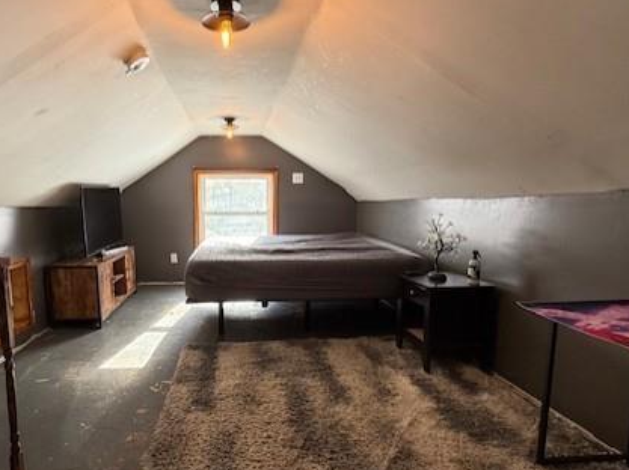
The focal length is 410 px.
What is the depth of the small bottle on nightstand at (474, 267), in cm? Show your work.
Endpoints: (476, 249), (473, 281)
True span ≈ 21.6 cm
Span in pixels = √((476 − 473)² + (281 − 249)²) = 32 px
Depth = focal length × true span / span in pixels = 410 × 21.6 / 32 = 276.8 cm
